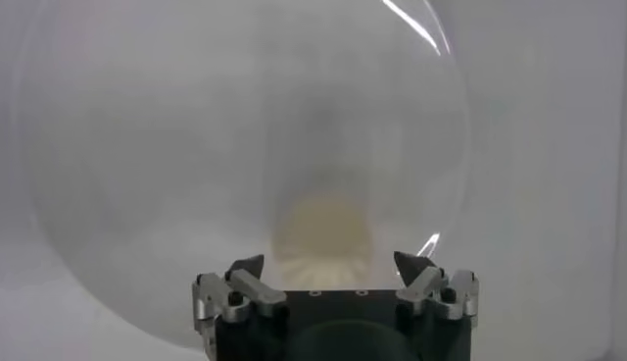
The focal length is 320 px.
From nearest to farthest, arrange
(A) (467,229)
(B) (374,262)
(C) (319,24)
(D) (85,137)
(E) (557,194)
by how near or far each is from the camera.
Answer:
1. (D) (85,137)
2. (C) (319,24)
3. (B) (374,262)
4. (A) (467,229)
5. (E) (557,194)

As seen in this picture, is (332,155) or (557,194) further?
(557,194)

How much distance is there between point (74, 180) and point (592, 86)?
0.46 metres

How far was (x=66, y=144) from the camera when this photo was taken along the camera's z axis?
0.20 m

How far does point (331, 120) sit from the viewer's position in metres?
0.25

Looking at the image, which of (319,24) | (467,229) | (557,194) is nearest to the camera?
(319,24)

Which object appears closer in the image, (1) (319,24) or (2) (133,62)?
(2) (133,62)

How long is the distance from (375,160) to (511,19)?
0.19m

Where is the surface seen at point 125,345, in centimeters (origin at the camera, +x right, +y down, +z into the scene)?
(-13.9, 11.6, 23.3)

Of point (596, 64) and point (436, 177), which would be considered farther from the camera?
point (596, 64)

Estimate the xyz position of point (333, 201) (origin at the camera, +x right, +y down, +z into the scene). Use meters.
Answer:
(0.014, 0.012, 0.260)

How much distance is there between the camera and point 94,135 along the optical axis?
21.0 centimetres

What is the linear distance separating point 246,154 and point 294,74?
0.07 metres

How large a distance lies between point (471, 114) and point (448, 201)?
0.270 feet

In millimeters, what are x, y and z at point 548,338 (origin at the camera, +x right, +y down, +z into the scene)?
(249, 163, 342)

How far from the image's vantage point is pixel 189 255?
0.23 m

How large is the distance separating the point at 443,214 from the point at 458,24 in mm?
167

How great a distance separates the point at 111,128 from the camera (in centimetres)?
21.4

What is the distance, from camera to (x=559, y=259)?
1.102ft

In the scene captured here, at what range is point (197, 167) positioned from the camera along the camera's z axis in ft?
0.76

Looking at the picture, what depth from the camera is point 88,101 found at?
206 mm

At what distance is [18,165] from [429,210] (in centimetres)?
30.4

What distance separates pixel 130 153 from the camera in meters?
0.22
